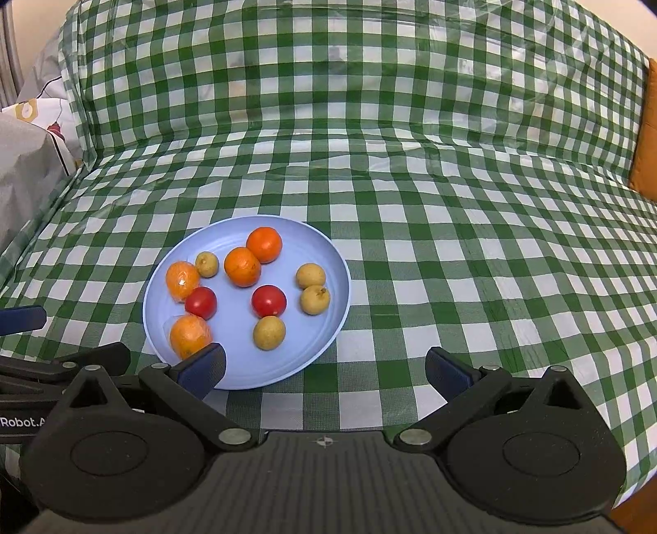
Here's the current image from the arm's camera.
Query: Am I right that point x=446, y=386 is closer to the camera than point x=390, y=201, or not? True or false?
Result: true
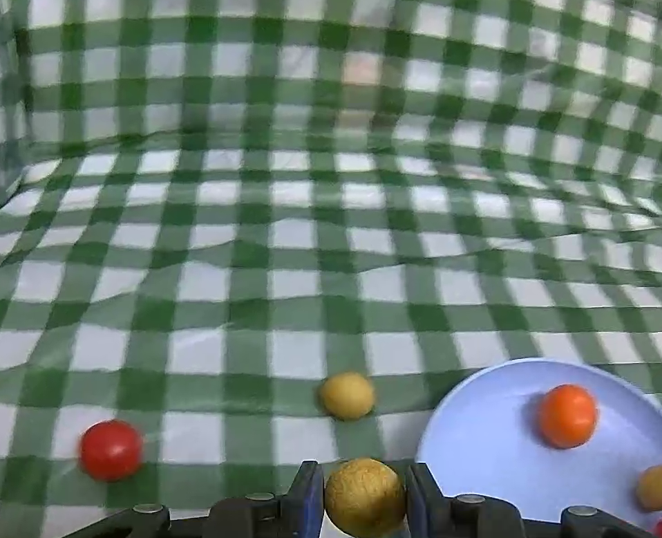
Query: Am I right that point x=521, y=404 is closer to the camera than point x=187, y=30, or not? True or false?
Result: true
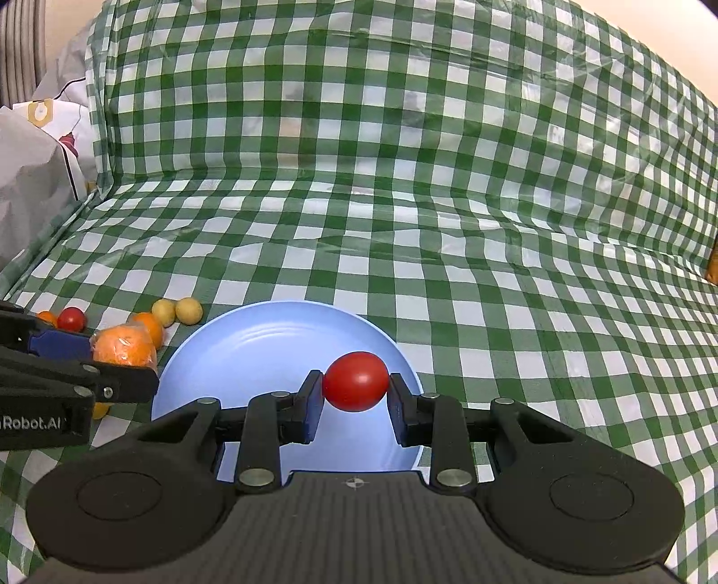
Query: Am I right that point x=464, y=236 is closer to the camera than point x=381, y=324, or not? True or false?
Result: false
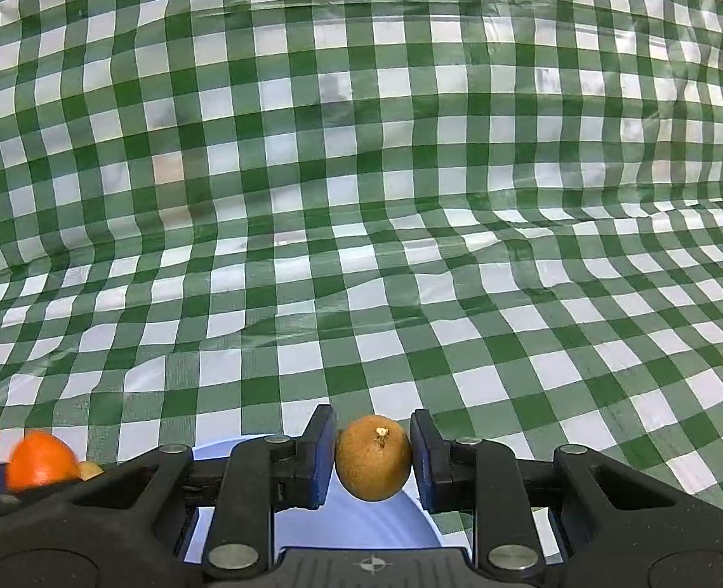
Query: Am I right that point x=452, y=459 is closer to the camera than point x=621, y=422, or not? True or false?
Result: true
